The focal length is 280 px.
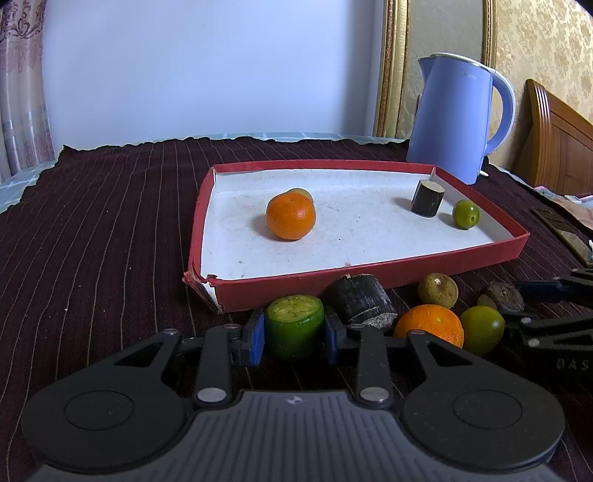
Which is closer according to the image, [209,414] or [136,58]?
[209,414]

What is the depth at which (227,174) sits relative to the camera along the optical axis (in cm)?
29.6

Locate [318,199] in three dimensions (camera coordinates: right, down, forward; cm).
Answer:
(2.8, -5.3, 30.8)

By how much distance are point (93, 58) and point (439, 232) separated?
109.9cm

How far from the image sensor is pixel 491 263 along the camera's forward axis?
8.65 inches

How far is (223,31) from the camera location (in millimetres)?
628

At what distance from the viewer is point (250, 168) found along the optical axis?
0.991 feet

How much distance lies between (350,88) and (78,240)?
82.6cm

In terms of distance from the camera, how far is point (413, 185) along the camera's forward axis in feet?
1.195

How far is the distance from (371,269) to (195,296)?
0.118m

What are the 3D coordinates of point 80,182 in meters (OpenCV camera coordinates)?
(-0.347, -0.103, 0.342)

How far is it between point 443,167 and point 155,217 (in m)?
0.450

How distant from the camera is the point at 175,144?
49.8 cm

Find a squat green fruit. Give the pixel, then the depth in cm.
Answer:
(294, 326), 12.8 cm

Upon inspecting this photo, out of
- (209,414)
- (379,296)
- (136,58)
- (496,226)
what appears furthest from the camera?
(136,58)

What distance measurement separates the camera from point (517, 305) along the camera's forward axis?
0.154m

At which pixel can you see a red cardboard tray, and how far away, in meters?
[372,269], 0.169 meters

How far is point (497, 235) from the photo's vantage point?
26.2cm

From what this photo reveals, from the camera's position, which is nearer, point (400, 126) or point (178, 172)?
point (178, 172)
